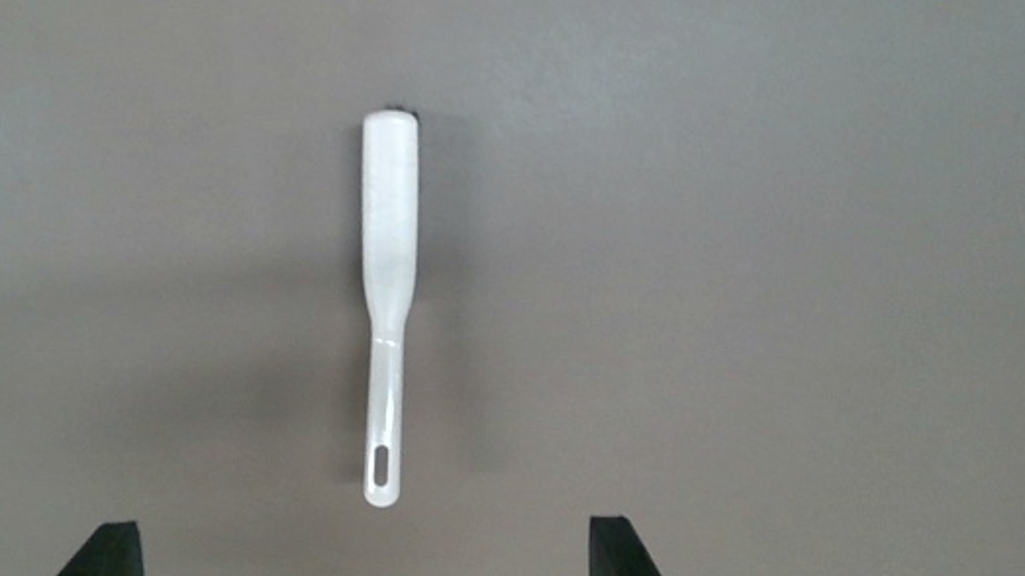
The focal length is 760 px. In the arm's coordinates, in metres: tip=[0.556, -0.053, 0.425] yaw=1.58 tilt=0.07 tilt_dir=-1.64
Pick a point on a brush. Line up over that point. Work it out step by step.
Brush: pixel (389, 273)
Going straight down, the gripper lands at: (436, 272)
Gap right in the image ≈ -0.031 m
Gap up in the image ≈ 0.006 m
Image right, in the arm's axes = (cos(yaw), sin(yaw)) = (cos(1.58), sin(1.58)) = (-0.009, 1.000)
Image up, in the arm's axes = (-sin(yaw), cos(yaw)) = (-1.000, -0.009)
Move = gap right × image right + gap up × image up = -0.031 × (-0.009, 1.000) + 0.006 × (-1.000, -0.009) = (-0.006, -0.031) m
New position = tip + move = (0.556, -0.053) + (-0.006, -0.031) = (0.550, -0.084) m
Length of the move = √((-0.006)² + (-0.031)²) = 0.032 m
Lined up already (within 0.02 m)? 0.032 ≥ 0.02, so no
